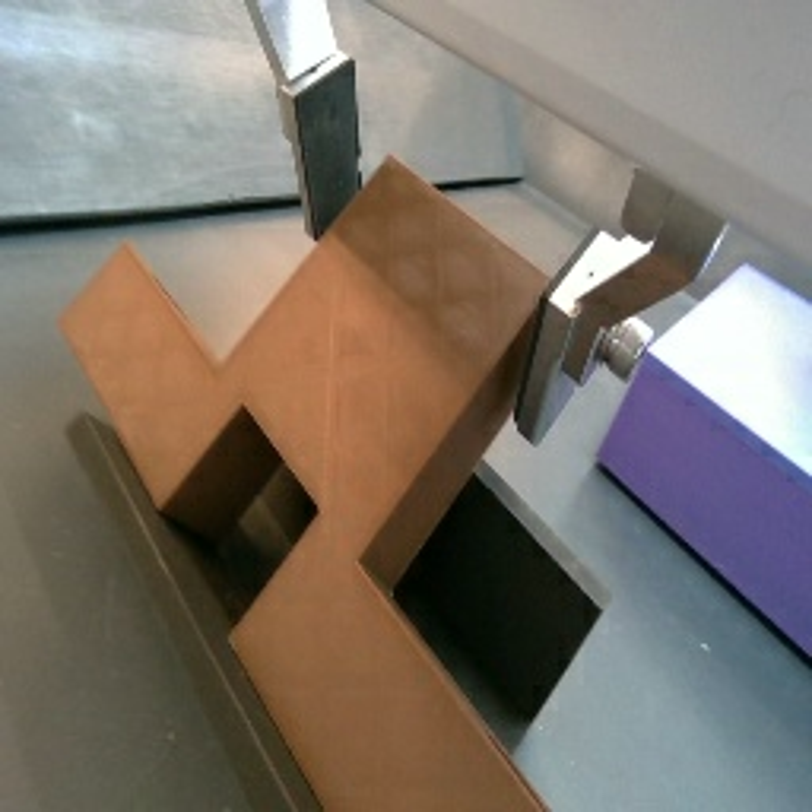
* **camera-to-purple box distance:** 21.0 cm
